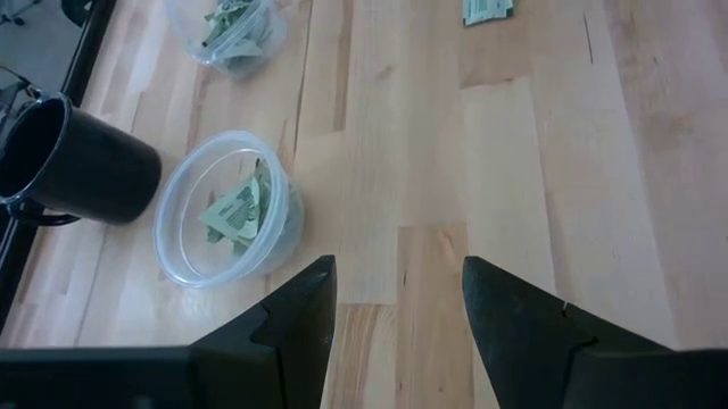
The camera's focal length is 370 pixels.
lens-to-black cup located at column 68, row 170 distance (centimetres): 28.7
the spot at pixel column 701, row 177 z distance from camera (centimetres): 17.6
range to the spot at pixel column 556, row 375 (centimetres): 6.2
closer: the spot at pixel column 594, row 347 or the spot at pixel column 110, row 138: spot at pixel column 594, row 347
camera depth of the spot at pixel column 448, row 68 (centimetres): 25.7
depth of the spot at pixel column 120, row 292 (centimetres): 32.9
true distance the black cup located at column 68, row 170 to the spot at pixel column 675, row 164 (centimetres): 40.3
